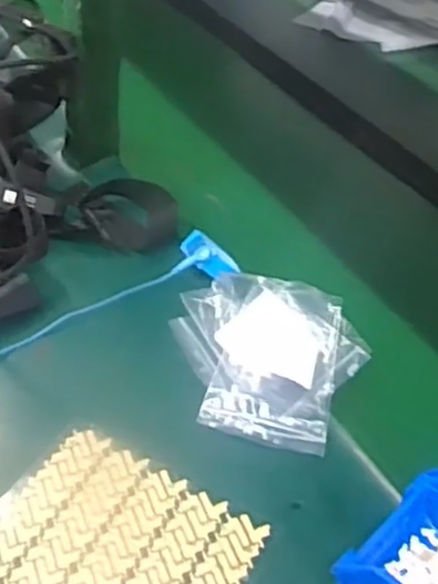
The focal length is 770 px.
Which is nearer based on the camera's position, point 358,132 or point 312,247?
point 312,247

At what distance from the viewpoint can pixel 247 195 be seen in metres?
0.869

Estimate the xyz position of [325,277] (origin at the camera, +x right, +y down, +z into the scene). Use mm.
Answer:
(103, -15, 747)

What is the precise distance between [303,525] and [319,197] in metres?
0.574

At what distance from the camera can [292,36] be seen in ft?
3.971

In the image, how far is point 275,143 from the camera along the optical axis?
1084 millimetres

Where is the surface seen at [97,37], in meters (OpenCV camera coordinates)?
(-0.119, -0.249, 0.728)

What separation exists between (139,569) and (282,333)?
22.4cm

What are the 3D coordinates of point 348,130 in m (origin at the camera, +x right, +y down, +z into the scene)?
(0.166, -0.209, 0.977)

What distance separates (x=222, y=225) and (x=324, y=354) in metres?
0.224

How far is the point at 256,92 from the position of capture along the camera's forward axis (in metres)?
1.104

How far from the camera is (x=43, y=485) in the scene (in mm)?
552

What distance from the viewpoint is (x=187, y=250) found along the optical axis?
0.702 metres

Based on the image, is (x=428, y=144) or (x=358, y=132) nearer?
(x=358, y=132)

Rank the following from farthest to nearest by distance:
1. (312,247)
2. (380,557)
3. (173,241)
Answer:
(312,247)
(173,241)
(380,557)

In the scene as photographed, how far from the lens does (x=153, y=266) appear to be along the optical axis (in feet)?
2.337

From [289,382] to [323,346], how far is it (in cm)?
4.6

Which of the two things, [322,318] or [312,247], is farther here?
[312,247]

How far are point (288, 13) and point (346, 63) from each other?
0.130 meters

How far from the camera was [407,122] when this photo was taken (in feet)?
3.787

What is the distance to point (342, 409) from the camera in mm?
673

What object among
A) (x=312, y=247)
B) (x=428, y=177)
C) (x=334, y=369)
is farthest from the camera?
(x=428, y=177)

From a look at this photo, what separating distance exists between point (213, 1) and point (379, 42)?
0.286m
